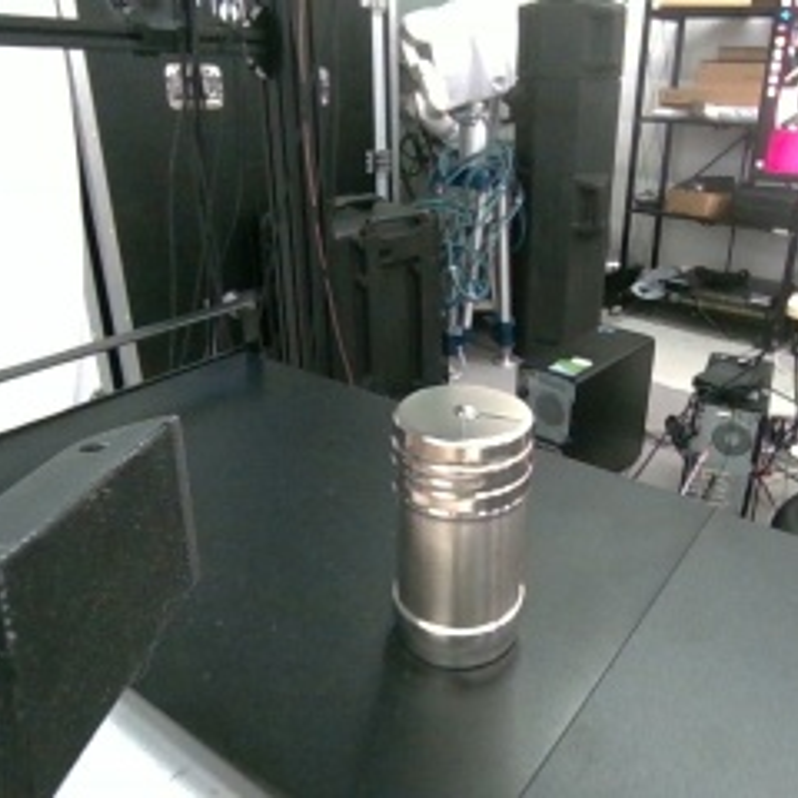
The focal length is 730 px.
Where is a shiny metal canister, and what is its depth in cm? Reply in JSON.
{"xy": [463, 440], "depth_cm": 19.1}
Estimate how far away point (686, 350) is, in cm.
276.7
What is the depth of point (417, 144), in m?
2.605
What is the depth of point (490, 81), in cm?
228.2
